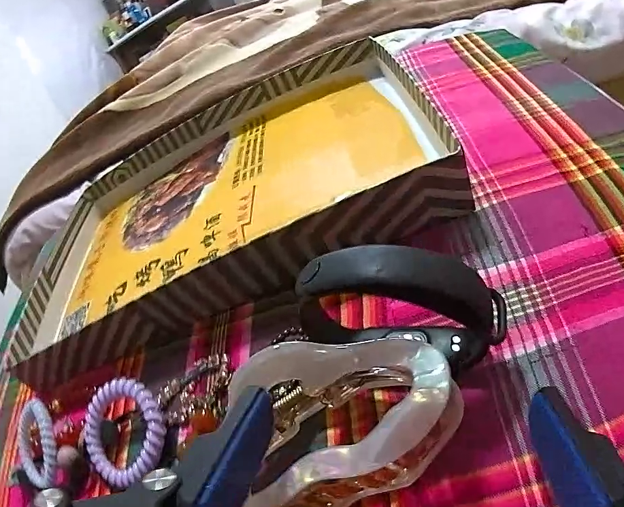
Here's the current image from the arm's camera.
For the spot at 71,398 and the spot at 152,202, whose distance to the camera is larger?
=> spot at 152,202
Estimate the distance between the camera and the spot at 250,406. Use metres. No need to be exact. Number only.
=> 0.10
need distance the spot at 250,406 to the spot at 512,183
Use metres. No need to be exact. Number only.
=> 0.16
